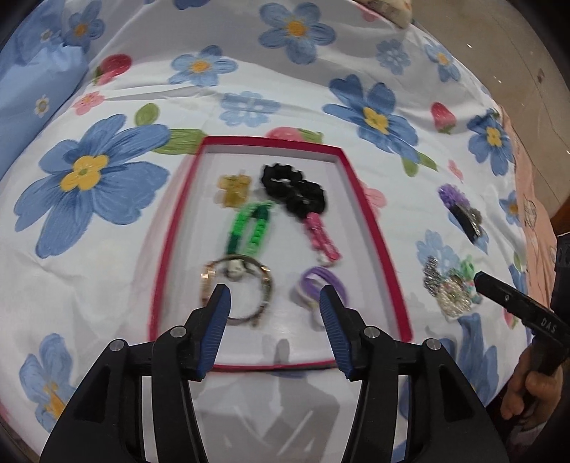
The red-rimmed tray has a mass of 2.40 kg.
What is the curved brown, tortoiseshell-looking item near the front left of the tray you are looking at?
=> A hair headband or clip
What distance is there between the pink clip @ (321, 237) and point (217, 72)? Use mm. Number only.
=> 407
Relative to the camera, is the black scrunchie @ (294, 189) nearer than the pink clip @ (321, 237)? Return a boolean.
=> False
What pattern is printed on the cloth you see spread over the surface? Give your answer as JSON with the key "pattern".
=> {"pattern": "flowers"}
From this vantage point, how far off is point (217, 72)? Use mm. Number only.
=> 360
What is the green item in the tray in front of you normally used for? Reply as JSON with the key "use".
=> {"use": "holding hair in place"}
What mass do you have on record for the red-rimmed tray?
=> The red-rimmed tray has a mass of 2.40 kg.
